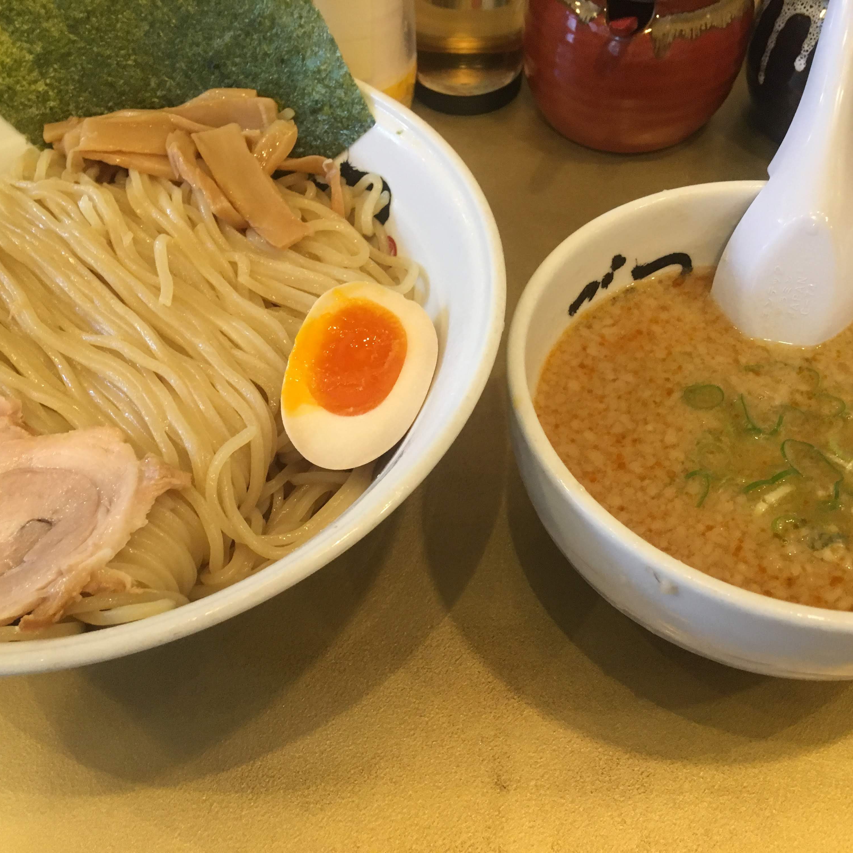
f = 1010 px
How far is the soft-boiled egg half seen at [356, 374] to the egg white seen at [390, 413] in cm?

1.8

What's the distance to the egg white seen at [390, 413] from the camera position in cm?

27.6

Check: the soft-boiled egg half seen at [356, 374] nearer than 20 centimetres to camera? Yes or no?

no

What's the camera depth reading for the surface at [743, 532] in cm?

26.0

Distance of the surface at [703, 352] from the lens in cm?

30.2

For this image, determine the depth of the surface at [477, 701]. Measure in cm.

27.7

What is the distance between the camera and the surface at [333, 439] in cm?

27.9

